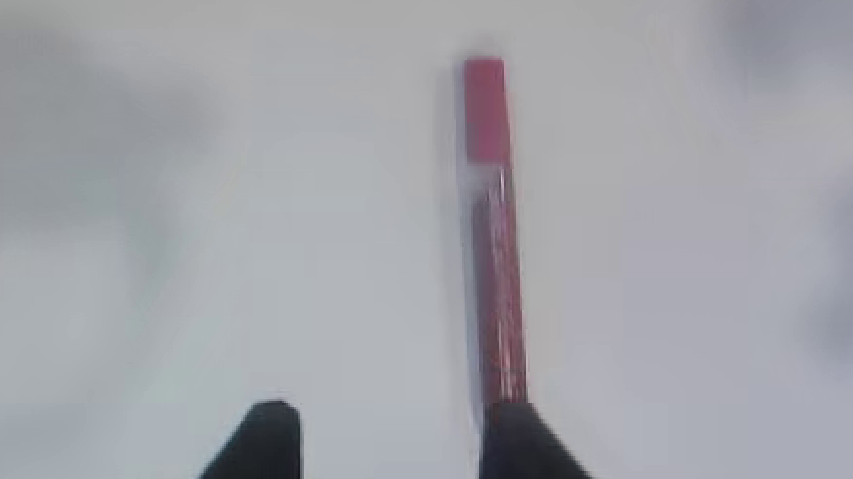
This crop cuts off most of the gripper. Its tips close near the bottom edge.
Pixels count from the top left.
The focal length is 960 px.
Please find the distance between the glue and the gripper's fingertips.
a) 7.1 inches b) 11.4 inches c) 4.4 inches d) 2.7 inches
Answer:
a
